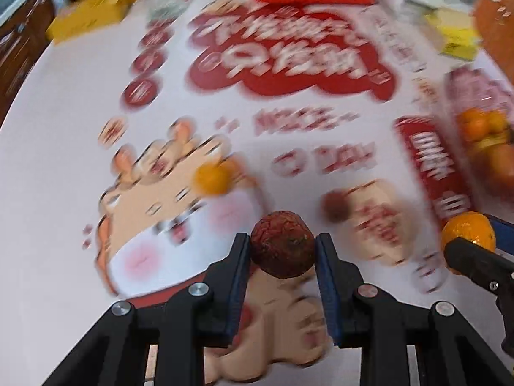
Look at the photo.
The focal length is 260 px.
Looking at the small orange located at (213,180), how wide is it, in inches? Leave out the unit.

1.4

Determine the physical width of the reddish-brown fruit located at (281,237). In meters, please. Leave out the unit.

0.028

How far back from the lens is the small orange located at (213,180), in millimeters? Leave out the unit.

220

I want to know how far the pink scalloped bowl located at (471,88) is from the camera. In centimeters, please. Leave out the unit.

32.3

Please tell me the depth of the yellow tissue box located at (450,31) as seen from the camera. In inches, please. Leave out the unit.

16.0

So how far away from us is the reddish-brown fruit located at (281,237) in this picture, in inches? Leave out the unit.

4.4

